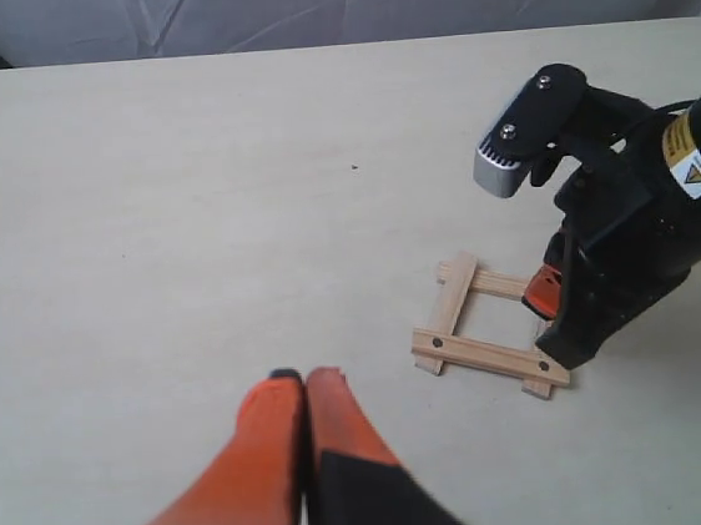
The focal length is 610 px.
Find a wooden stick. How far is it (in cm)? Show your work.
Location: (467, 352)
Edge pixels: (413, 340), (569, 374)
Apparent span = √((569 - 413)² + (374 - 340)²) = 160 px
Actual span ≈ 11.0 cm
Distance from the camera = focal length · actual span / apparent span = 610 · 11.0 / 160 = 41.9 cm
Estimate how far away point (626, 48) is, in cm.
75.3
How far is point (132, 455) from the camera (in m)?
0.38
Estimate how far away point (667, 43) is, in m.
0.77
